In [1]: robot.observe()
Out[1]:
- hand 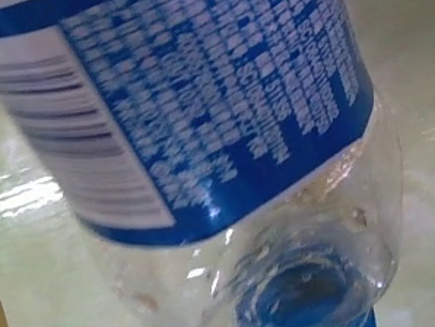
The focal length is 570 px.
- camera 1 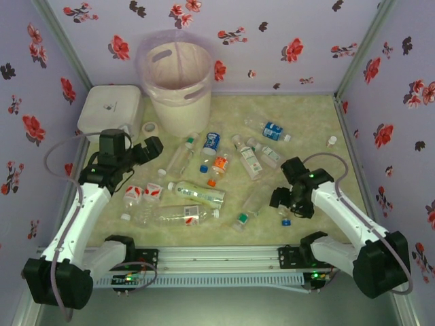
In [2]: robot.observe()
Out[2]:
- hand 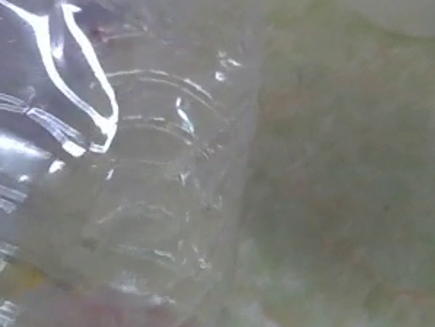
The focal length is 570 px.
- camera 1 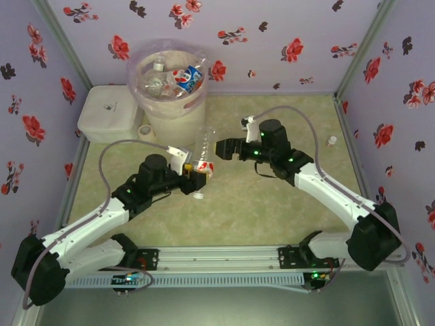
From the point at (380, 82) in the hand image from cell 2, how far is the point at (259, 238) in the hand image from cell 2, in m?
0.140 meters

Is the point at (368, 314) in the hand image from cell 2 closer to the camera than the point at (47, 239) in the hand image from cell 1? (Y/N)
N

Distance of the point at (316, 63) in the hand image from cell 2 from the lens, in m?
0.434 meters

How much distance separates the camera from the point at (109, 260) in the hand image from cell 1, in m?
0.159 meters

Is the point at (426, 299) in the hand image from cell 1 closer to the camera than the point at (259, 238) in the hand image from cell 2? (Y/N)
Y

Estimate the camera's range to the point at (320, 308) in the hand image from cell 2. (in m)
0.363 meters

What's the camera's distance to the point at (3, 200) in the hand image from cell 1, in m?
0.152 meters

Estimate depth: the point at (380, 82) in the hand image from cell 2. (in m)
0.386 meters

